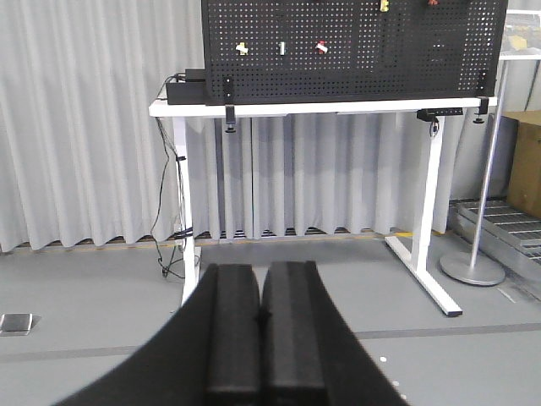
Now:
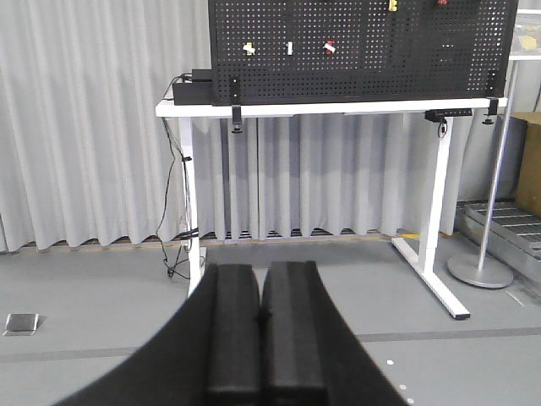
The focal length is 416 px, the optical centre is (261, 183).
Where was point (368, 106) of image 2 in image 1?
[361, 105]
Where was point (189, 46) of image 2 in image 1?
[183, 46]
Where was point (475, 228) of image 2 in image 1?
[467, 226]
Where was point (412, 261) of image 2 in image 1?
[406, 259]
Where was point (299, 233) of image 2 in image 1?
[293, 233]
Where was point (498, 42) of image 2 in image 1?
[488, 42]
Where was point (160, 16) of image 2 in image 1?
[153, 16]
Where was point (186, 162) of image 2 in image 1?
[180, 162]
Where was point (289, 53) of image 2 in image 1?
[282, 53]
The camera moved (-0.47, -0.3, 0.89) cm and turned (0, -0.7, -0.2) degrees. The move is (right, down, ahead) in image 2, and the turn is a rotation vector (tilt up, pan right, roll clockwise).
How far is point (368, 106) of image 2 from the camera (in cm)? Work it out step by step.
In image 1: (361, 105)
Lens distortion: small
With the camera's turn undone = (361, 105) rotated by (0, 0.7, 0.2) degrees = (367, 105)
Shift in x = 367 - 368 = -1 px, too small to triangulate
Estimated depth: about 138.3 cm
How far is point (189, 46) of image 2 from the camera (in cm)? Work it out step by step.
In image 1: (183, 46)
Lens distortion: small
With the camera's turn undone = (183, 46) rotated by (0, 0.7, 0.2) degrees = (189, 46)
Shift in x = 189 - 189 = 0 px, too small to triangulate
Estimated depth: about 199.4 cm
